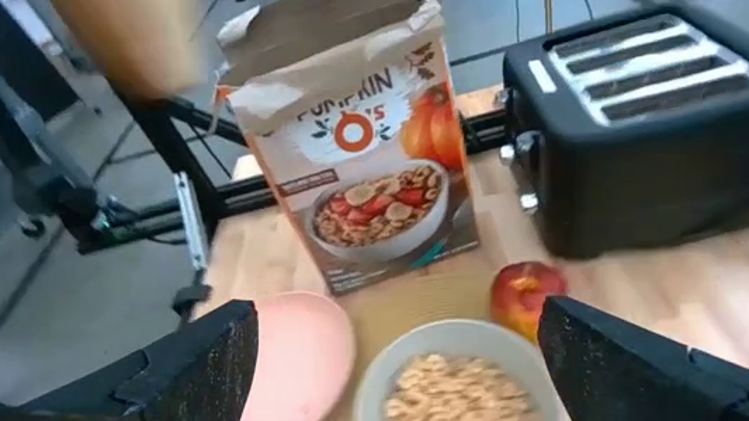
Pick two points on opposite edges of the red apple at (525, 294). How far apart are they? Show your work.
True size ≈ 6.9 cm
Endpoints: (508, 328), (542, 263)
Apparent size = √((542 − 508)² + (328 − 263)²) = 73 px
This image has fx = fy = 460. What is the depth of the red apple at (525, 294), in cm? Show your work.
Depth = focal length × true size ÷ apparent size = 460 × 6.9 ÷ 73 = 43.5 cm
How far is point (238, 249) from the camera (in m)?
0.712
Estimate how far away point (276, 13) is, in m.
0.424
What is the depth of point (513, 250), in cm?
55.3
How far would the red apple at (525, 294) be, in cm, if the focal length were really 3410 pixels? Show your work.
Depth = focal length × true size ÷ apparent size = 3410 × 6.9 ÷ 73 = 322.3 cm
